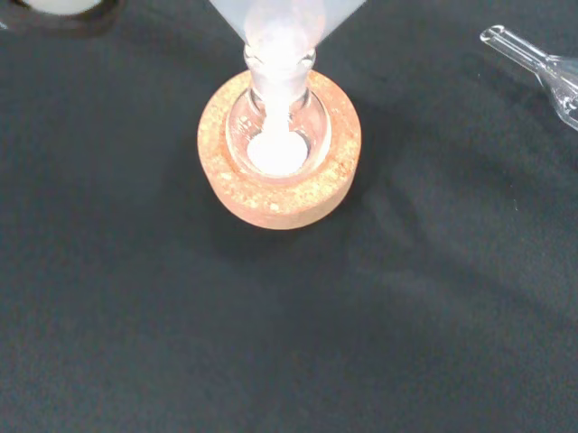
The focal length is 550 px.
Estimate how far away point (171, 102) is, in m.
0.30
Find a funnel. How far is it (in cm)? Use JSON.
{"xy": [284, 135], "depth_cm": 24.9}
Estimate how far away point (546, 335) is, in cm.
26.4
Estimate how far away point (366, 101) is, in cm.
30.0
